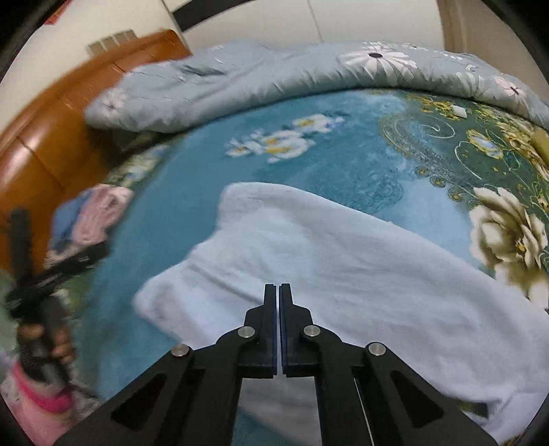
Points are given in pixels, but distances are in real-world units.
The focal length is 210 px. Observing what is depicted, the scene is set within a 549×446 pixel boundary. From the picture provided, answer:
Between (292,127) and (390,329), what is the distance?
36.4 cm

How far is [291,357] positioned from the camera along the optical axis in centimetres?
6.7

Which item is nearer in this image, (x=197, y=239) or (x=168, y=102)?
(x=197, y=239)

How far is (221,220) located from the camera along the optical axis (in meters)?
0.23

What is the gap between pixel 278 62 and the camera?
52.2cm

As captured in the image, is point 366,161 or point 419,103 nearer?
point 366,161

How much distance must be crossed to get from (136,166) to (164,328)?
1.996 ft

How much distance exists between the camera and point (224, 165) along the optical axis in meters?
0.35

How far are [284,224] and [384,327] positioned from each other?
122mm

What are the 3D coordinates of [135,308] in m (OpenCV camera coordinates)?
(-0.187, 0.097, 0.228)

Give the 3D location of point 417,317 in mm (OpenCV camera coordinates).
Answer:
(105, 59, 119)

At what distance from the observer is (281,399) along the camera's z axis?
0.13 metres

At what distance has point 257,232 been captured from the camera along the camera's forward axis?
7.84 inches

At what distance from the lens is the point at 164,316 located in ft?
0.64

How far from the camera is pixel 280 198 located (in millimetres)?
198

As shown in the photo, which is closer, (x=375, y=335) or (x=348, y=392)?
(x=348, y=392)

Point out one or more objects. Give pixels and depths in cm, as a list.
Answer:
- grey flowered duvet (275, 75): 44.5 cm
- pale blue-white garment (343, 274): 15.6 cm

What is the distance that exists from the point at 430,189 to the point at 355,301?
0.531 ft
